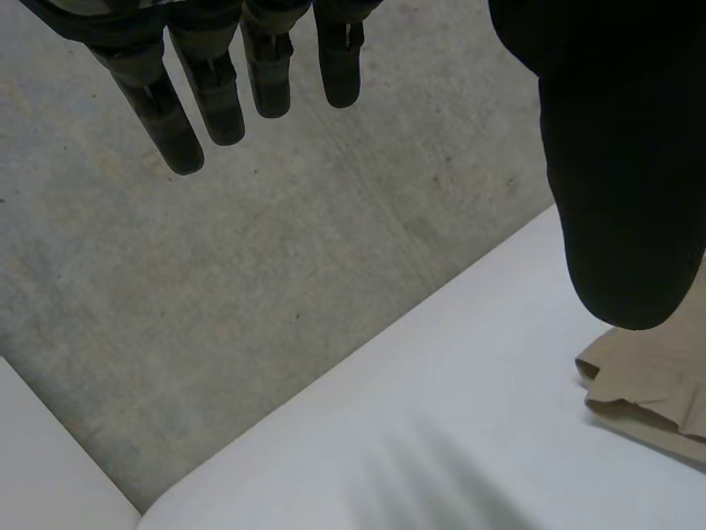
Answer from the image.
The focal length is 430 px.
Please verify whether the lens is less than 30 centimeters from the spot at pixel <450, 55>.

Nope.

How far are the spot at pixel <15, 306> and the spot at pixel <7, 414> from each other? Roughly is fine.

15 centimeters.

Distance to the spot at pixel <490, 81> exceeds distance to the spot at pixel <7, 414> by how much? Roughly is fine.

18 centimeters.

what depth is the spot at pixel <55, 136> at
Roughly is fine.

59 centimeters.

Depth to the spot at pixel <196, 466>, please. Roughly is fine.

65 centimeters.

